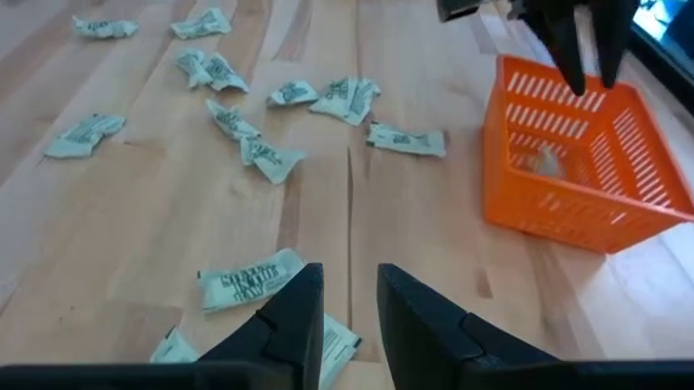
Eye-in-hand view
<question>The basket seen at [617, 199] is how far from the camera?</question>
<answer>About 21.8 cm</answer>
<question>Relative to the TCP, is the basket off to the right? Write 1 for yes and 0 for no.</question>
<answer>1</answer>
